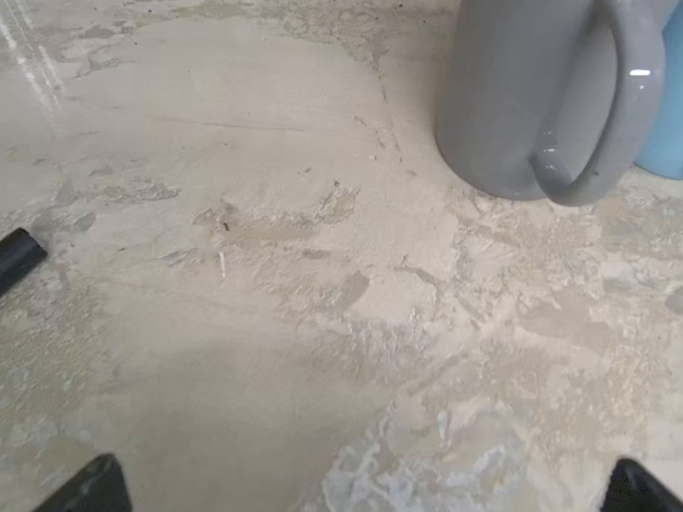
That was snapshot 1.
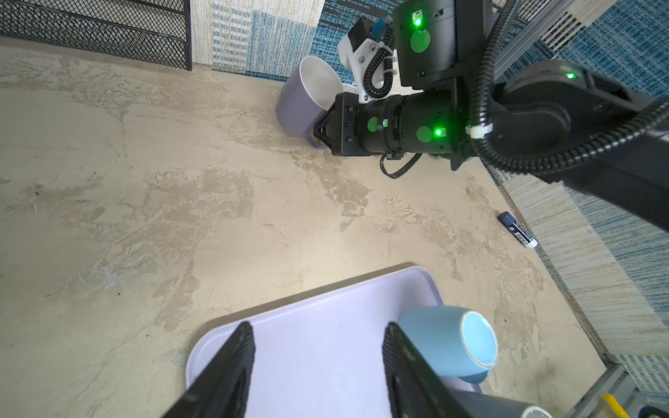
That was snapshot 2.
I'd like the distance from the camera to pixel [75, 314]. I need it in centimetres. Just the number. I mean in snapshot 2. 23.9
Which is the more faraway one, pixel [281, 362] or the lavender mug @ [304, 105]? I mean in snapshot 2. lavender mug @ [304, 105]
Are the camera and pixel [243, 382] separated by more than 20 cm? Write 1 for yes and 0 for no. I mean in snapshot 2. 0
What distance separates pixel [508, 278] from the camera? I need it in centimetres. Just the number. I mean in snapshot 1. 20.6
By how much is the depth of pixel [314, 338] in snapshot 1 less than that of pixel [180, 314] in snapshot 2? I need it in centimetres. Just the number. 8.0
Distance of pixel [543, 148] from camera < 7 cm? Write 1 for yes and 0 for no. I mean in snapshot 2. 0
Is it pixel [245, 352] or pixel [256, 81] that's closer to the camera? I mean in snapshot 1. pixel [245, 352]
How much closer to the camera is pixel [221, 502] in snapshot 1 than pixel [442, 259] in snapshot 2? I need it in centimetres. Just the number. 29.8
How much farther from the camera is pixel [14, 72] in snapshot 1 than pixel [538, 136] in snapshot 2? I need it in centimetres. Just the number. 10.9
